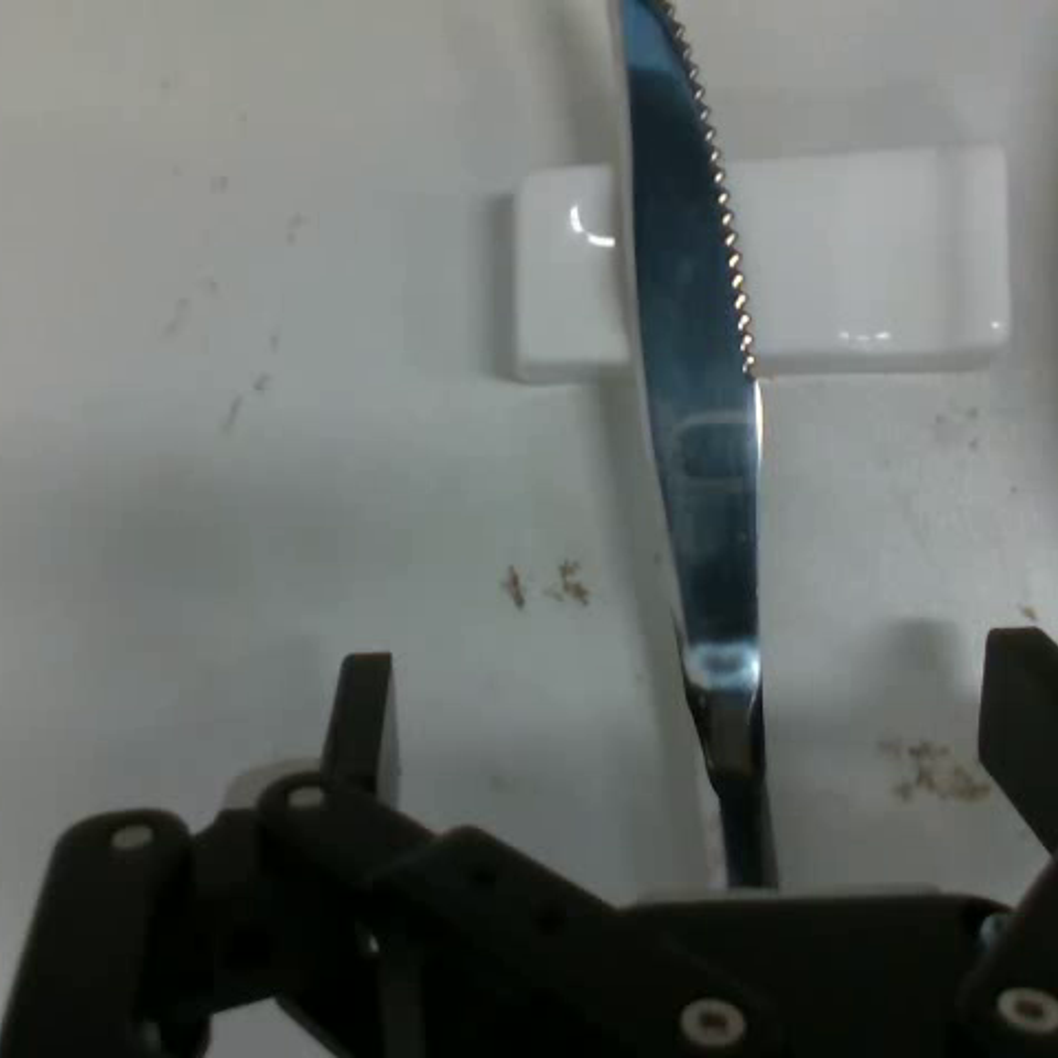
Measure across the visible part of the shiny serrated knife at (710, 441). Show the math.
Actual span ≈ 1.7 cm
Edges: (648, 448), (760, 436)
Span in the image = √((760 - 648)² + (448 - 436)²) = 113 px
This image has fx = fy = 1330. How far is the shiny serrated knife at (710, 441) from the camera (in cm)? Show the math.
Depth = focal length × actual span / span in the image = 1330 × 1.7 / 113 = 20.0 cm
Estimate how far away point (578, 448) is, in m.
0.219
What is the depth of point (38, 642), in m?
0.230
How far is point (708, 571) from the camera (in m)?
0.201
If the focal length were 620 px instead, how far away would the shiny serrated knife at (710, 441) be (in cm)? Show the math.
Depth = focal length × actual span / span in the image = 620 × 1.7 / 113 = 9.3 cm
